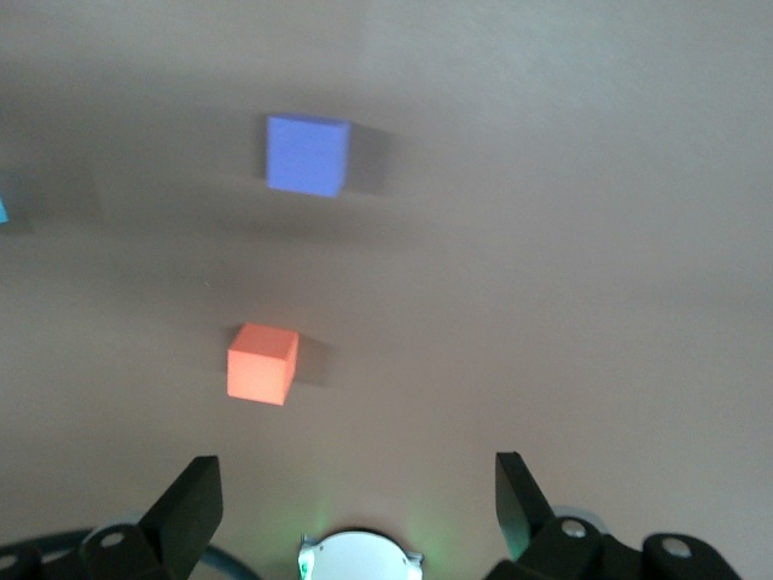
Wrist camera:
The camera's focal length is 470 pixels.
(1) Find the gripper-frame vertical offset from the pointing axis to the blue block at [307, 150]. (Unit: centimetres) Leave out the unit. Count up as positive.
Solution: 15.3
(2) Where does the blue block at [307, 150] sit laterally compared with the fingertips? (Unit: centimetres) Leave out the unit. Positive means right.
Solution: -5.7
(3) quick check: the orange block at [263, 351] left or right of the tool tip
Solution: left
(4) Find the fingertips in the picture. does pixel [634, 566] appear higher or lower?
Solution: lower
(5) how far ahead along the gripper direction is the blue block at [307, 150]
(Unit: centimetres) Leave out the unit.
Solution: 25.7
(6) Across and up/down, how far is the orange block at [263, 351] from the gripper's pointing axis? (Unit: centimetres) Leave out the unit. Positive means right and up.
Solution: (-12.2, -4.3)
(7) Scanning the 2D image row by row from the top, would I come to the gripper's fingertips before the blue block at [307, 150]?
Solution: no
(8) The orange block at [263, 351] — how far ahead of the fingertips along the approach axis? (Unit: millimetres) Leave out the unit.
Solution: 339
